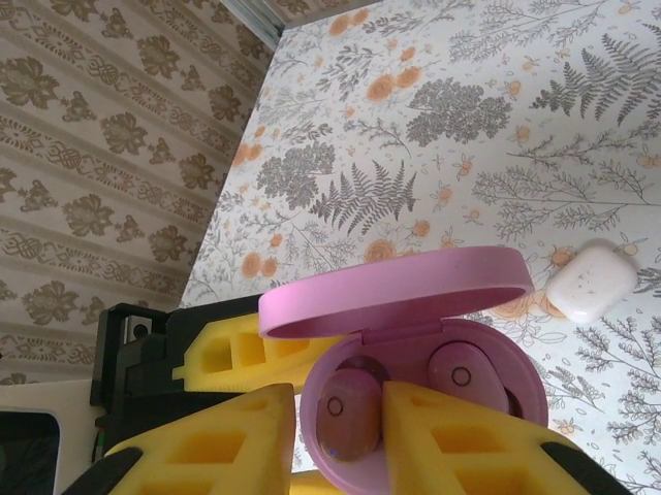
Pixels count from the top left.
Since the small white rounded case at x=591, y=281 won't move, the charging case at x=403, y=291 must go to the right in the image to meet it.
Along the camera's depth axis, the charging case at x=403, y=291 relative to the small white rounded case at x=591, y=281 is closer.
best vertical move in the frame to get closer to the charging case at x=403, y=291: up
